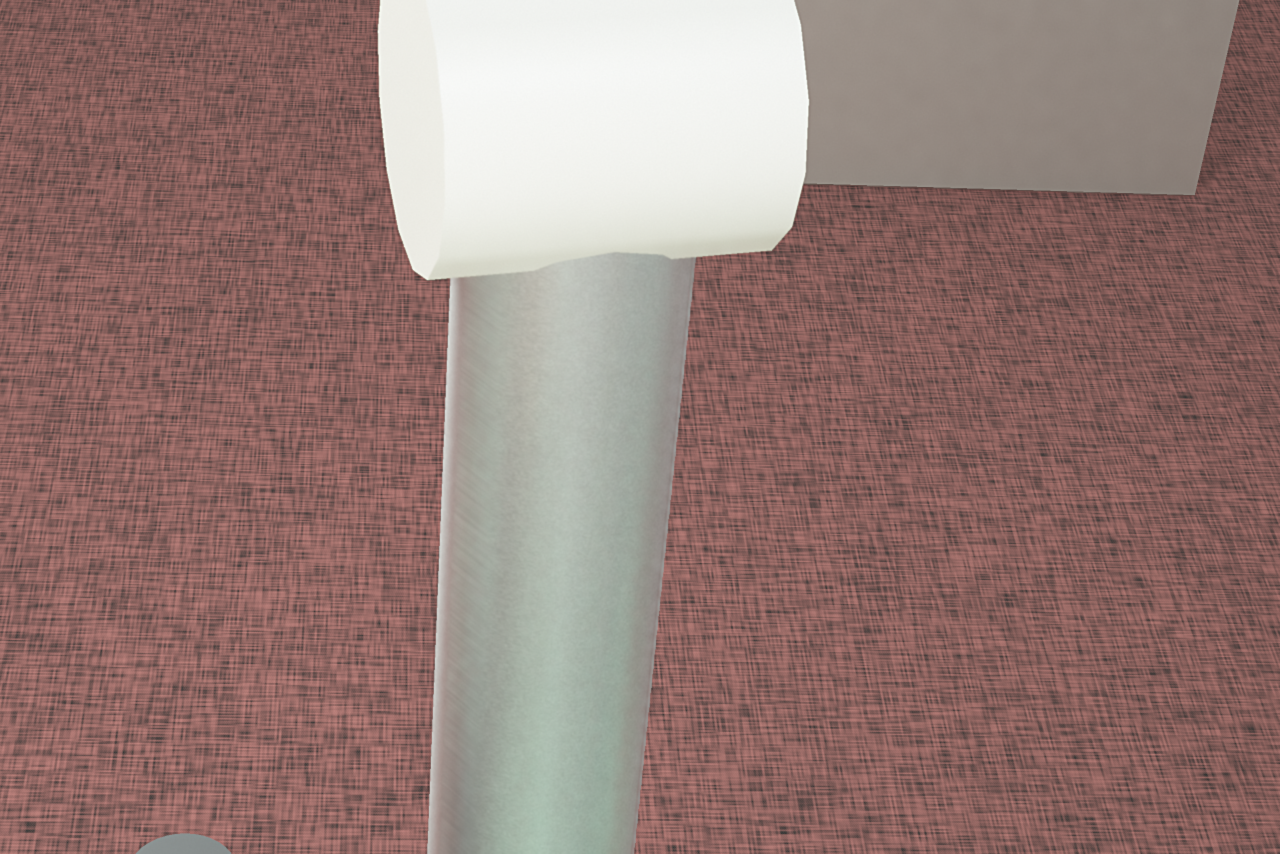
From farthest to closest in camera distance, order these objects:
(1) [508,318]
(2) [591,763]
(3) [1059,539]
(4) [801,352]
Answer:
(4) [801,352]
(3) [1059,539]
(2) [591,763]
(1) [508,318]

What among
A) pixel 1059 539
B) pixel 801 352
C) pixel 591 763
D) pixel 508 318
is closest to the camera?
pixel 508 318

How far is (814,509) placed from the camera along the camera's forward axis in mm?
2395

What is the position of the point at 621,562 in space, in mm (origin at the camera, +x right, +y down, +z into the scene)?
(-5, 34, 684)

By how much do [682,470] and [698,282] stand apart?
30.8cm

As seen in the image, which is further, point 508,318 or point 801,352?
point 801,352

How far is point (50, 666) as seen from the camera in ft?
7.076

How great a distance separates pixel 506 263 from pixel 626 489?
0.256 feet

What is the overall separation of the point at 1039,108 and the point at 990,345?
313mm

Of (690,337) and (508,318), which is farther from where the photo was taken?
(690,337)

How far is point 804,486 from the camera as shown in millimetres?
2421

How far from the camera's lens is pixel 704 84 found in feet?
1.971

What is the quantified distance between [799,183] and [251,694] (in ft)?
5.224

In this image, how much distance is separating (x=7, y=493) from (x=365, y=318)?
1.346 feet

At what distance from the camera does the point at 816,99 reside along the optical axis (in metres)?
2.775

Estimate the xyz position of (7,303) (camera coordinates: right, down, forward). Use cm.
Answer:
(-59.4, -11.6, 255.6)

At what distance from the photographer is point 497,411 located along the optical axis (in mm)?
655

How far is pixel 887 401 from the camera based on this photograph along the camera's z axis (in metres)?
2.536

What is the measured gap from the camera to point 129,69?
2.927 metres

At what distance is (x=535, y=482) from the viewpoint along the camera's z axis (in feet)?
2.174

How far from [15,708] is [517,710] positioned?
1486mm

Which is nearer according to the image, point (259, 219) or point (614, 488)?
point (614, 488)

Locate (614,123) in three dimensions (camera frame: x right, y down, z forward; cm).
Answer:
(-0.6, -6.7, 59.6)
